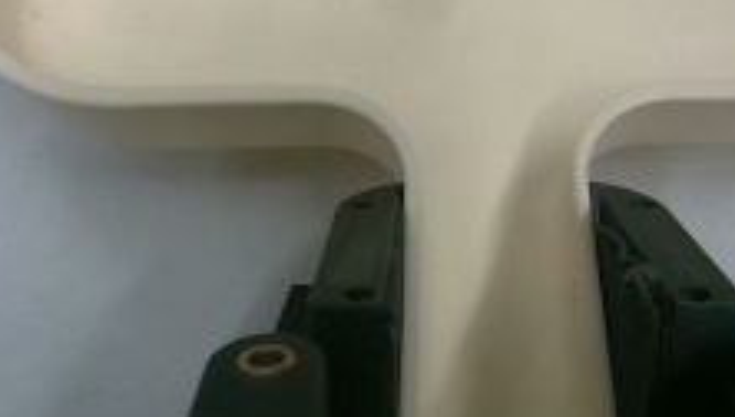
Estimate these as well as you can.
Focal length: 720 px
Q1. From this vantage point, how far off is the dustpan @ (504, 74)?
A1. 129 mm

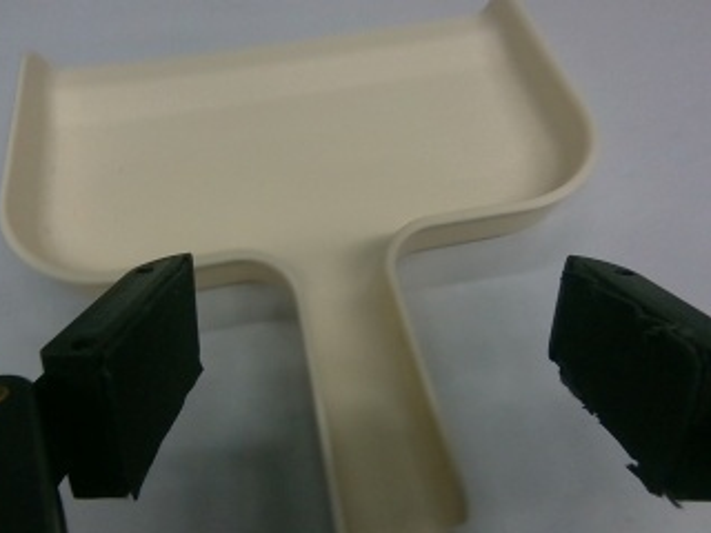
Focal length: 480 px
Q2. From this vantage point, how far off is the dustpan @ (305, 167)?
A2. 159 mm

